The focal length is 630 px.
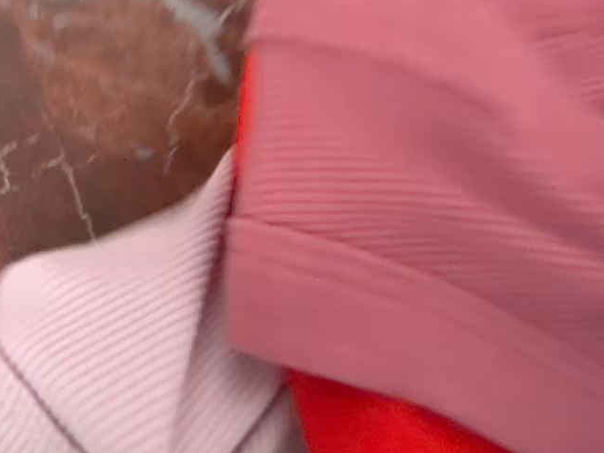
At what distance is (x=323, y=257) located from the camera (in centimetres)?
11.2

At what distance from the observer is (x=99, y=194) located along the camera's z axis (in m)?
0.156

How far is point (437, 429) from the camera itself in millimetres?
119

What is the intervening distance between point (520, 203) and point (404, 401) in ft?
0.120

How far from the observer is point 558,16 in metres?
0.134

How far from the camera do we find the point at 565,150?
122 millimetres

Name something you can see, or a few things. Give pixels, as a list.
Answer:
- dusty-rose cloth (528, 129)

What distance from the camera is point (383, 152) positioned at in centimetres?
11.4

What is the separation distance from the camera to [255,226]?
0.111m

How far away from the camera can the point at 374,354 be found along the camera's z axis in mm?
114

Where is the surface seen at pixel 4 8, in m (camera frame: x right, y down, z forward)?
(-0.076, -0.053, 0.147)

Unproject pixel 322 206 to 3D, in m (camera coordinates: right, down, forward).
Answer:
(0.002, -0.003, 0.112)
